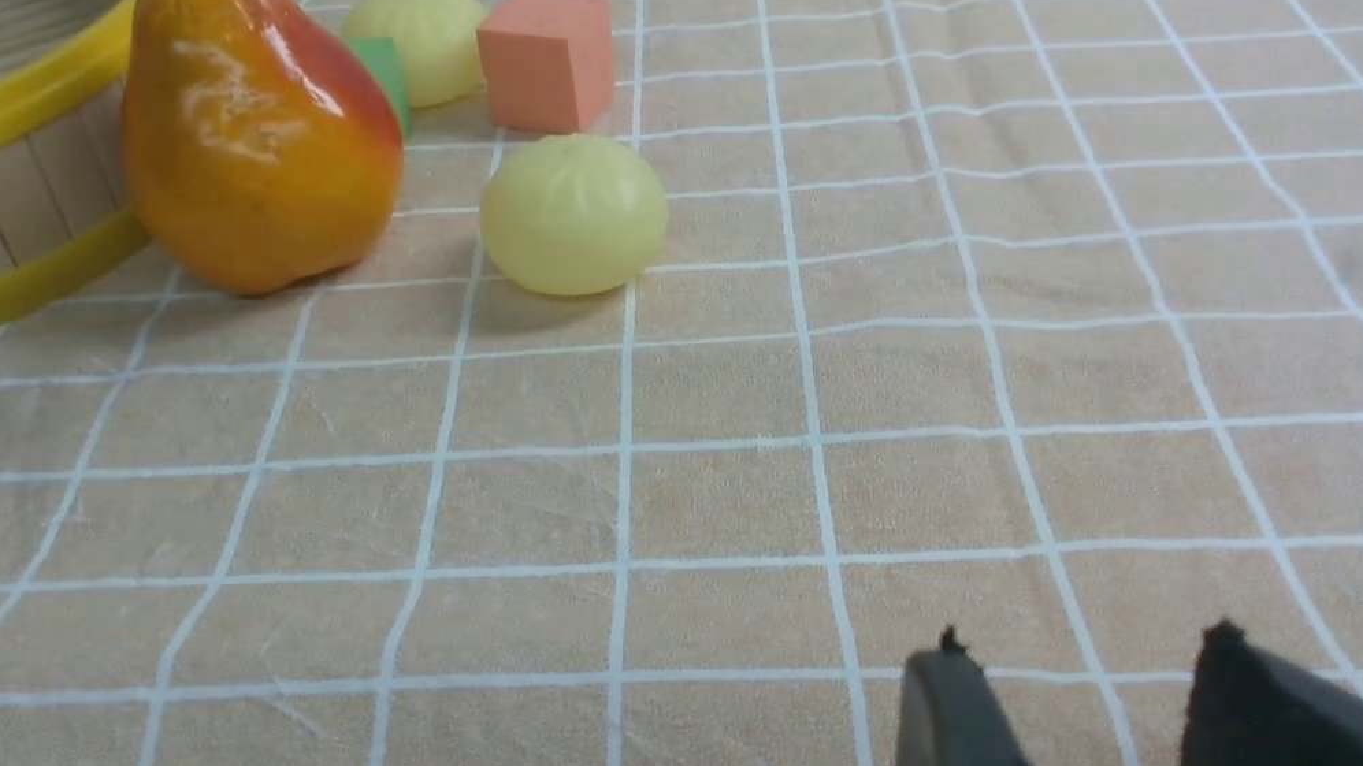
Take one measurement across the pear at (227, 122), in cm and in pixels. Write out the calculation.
True size ~ 8.9 cm
Edges: (132, 42), (374, 248)
Apparent size = sqrt((374 - 132)**2 + (248 - 42)**2) = 318 px
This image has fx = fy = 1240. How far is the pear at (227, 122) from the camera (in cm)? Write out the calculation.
Distance = focal length * true size / apparent size = 1240 * 8.9 / 318 = 34.7 cm
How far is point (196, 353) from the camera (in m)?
0.380
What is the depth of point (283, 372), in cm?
36.9
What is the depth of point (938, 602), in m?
0.281
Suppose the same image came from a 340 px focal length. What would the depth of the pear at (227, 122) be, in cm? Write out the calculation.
Distance = focal length * true size / apparent size = 340 * 8.9 / 318 = 9.5 cm
